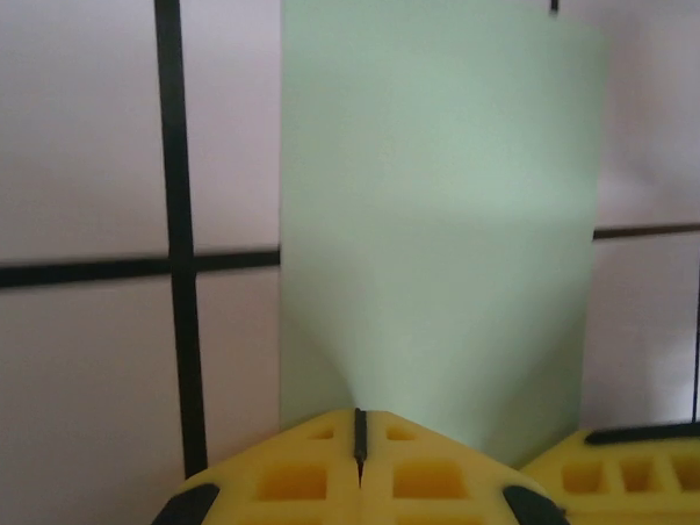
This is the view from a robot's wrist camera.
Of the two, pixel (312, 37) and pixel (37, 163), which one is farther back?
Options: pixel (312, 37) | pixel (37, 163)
pixel (312, 37)
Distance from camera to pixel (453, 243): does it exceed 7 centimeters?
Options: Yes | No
Yes
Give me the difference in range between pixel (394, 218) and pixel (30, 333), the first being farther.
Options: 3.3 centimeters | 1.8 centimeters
3.3 centimeters
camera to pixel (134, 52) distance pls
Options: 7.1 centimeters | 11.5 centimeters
7.1 centimeters
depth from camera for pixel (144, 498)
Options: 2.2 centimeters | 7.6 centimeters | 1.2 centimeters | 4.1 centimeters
7.6 centimeters
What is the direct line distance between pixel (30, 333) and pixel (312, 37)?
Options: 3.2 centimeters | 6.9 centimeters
6.9 centimeters
